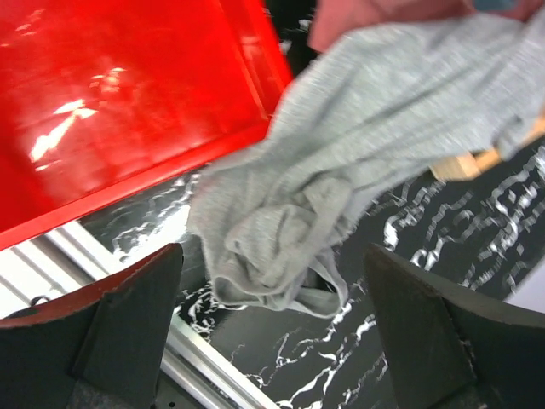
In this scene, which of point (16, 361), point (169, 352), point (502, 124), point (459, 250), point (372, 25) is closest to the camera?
point (16, 361)

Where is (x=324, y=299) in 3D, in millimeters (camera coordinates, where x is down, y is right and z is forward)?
(103, 55, 378)

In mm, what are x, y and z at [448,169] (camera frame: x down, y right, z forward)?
(-42, 190, 365)

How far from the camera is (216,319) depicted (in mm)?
364

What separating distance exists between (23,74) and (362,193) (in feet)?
1.14

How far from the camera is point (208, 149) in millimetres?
273

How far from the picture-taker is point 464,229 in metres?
0.41

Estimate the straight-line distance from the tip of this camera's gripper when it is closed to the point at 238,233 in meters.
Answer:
0.17

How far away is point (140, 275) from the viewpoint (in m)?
0.10

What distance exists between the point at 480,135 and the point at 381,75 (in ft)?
0.36

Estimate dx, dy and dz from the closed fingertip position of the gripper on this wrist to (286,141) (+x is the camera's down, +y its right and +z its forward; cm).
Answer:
(-7.7, 1.1, 14.2)

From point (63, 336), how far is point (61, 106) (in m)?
0.33

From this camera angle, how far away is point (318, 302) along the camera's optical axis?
0.38 meters

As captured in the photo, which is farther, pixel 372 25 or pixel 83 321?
pixel 372 25

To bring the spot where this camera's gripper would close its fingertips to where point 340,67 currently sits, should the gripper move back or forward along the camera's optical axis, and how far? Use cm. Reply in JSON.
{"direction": "forward", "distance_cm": 10.8}

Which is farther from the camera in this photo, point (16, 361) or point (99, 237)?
point (99, 237)

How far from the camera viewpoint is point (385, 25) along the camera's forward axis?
0.24 meters

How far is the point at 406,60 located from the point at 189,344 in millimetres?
344

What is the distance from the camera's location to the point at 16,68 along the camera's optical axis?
1.016 feet

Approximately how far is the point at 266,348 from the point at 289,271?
5.56 inches

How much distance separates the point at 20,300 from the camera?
1.075 feet

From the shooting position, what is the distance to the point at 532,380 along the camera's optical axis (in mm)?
56

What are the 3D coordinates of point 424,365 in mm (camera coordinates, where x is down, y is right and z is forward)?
(43, 40, 90)

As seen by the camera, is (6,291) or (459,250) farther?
(459,250)

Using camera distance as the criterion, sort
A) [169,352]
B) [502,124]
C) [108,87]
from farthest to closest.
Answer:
[169,352], [108,87], [502,124]

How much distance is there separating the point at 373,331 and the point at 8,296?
0.39 meters

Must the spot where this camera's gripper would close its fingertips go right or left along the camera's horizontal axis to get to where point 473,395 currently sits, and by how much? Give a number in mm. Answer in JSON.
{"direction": "right", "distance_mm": 44}
